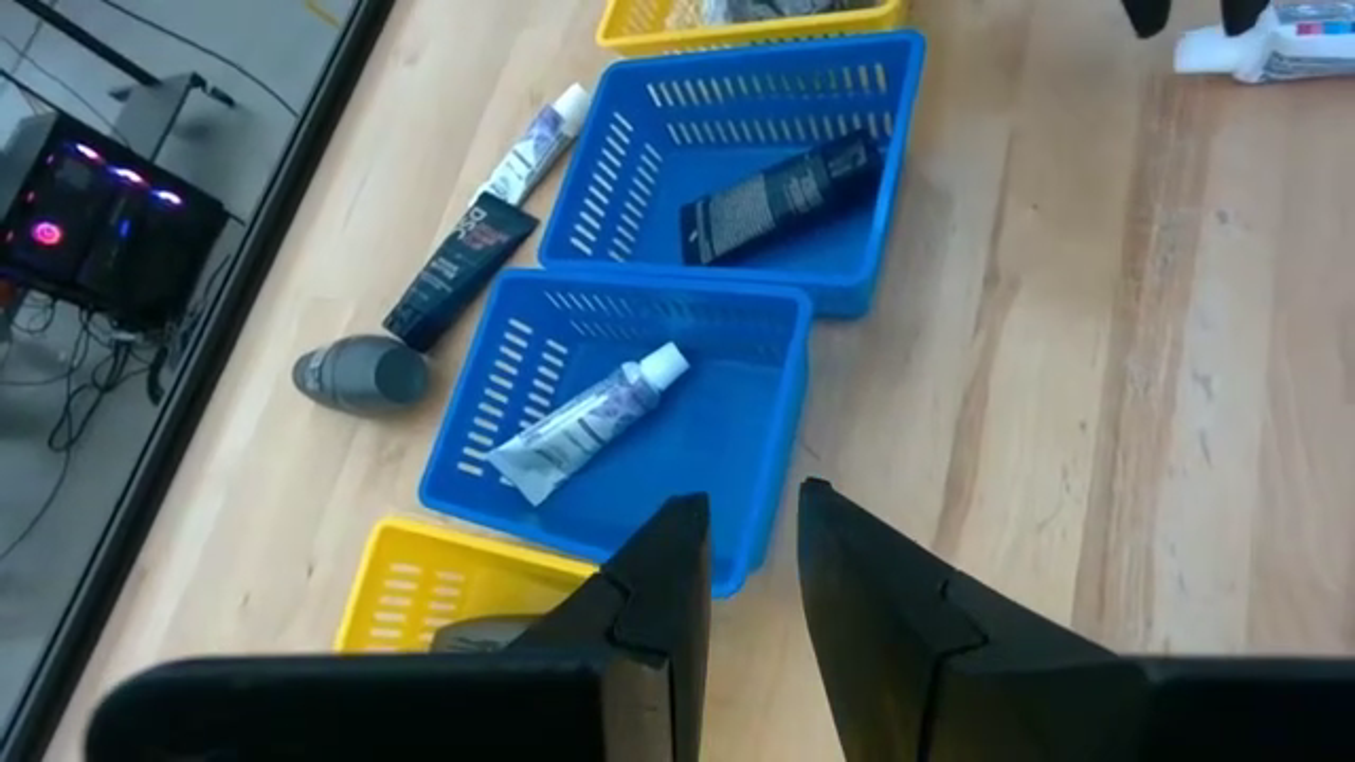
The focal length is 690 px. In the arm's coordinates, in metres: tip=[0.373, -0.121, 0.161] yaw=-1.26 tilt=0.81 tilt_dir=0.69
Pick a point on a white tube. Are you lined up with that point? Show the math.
White tube: at (557, 445)
Where the gripper would land if lowered vertically: (876, 598)
Gap right in the picture ~ -0.133 m
Gap up in the picture ~ 0.071 m
Picture right, in the arm's axes = (cos(yaw), sin(yaw)) = (cos(-1.26), sin(-1.26)) = (0.306, -0.952)
Picture up, in the arm's axes = (-sin(yaw), cos(yaw)) = (0.952, 0.306)
Move = gap right * picture right + gap up * picture up = -0.133 * (0.306, -0.952) + 0.071 * (0.952, 0.306) = (0.027, 0.148) m
New position = tip + move = (0.373, -0.121) + (0.027, 0.148) = (0.400, 0.027) m
Distance to move = sqrt(0.027**2 + 0.148**2) = 0.150 m
Lined up (within 0.02 m)? 0.150 >= 0.02, so no
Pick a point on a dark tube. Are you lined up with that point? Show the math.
Dark tube: at (496, 225)
Where the gripper would land if lowered vertically: (876, 598)
Gap right in the picture ~ -0.196 m
Gap up in the picture ~ 0.218 m
Picture right, in the arm's axes = (cos(yaw), sin(yaw)) = (cos(-1.26), sin(-1.26)) = (0.306, -0.952)
Picture up, in the arm's axes = (-sin(yaw), cos(yaw)) = (0.952, 0.306)
Move = gap right * picture right + gap up * picture up = -0.196 * (0.306, -0.952) + 0.218 * (0.952, 0.306) = (0.148, 0.253) m
New position = tip + move = (0.373, -0.121) + (0.148, 0.253) = (0.521, 0.132) m
Distance to move = sqrt(0.148**2 + 0.253**2) = 0.293 m
Lined up (within 0.02 m)? 0.293 >= 0.02, so no
